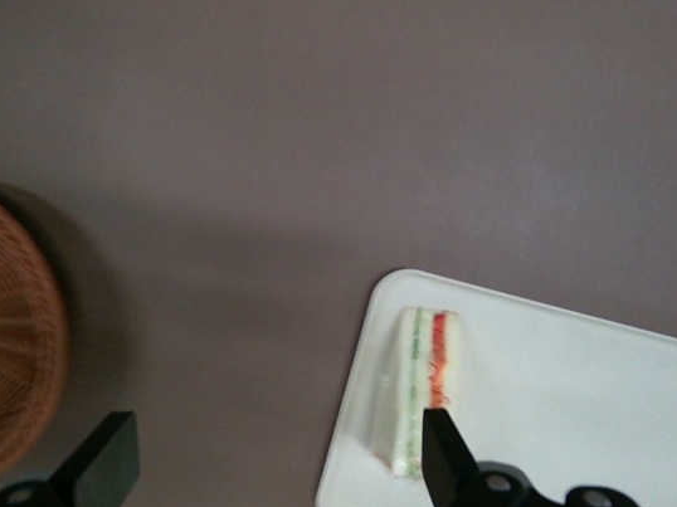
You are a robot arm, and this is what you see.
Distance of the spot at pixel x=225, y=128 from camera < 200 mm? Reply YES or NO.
NO.
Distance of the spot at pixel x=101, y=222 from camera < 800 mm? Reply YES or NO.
YES.
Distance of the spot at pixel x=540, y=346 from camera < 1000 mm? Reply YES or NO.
YES.
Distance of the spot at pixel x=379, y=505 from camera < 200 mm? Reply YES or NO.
NO.
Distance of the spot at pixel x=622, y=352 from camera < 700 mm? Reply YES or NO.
YES.
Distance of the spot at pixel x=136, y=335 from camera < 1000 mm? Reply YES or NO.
YES.
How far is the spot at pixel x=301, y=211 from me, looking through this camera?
441 mm.
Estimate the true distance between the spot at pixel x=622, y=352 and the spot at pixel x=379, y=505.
267 mm.
